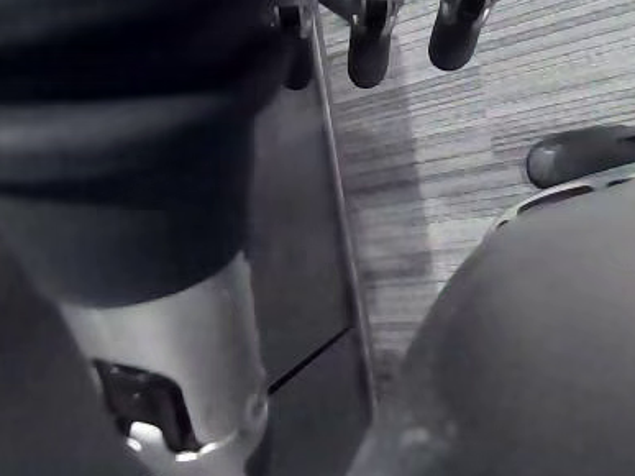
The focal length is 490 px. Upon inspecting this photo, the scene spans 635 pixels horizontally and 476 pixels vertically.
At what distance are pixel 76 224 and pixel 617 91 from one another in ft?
2.008

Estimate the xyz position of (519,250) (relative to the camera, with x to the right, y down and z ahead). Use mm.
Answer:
(39, 2, 99)

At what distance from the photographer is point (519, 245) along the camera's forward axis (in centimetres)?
10.0

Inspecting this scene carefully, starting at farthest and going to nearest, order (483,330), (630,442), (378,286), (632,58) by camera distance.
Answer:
(378,286), (632,58), (483,330), (630,442)

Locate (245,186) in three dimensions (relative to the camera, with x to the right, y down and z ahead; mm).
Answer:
(-9, -7, 63)

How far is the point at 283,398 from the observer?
1.038ft

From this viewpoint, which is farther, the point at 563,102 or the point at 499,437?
the point at 563,102

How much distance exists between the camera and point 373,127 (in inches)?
25.84

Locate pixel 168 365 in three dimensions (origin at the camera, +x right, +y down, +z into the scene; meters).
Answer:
(-0.019, 0.016, 0.065)

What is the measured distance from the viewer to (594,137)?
0.543 metres

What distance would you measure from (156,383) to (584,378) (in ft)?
0.182

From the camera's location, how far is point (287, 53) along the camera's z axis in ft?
0.216

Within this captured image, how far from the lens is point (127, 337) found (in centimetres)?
6.0

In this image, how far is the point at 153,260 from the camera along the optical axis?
0.184 ft

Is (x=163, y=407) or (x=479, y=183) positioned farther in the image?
(x=479, y=183)

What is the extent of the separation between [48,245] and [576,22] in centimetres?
62.7

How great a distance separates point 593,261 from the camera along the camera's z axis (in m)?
0.083

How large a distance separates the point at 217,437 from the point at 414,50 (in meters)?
0.625

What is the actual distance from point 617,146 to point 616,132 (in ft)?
0.053

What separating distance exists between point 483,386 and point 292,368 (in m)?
0.272

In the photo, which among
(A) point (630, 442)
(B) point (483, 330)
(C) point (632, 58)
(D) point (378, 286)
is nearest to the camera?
(A) point (630, 442)

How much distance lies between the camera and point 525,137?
57.6cm

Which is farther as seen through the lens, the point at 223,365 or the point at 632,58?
the point at 632,58
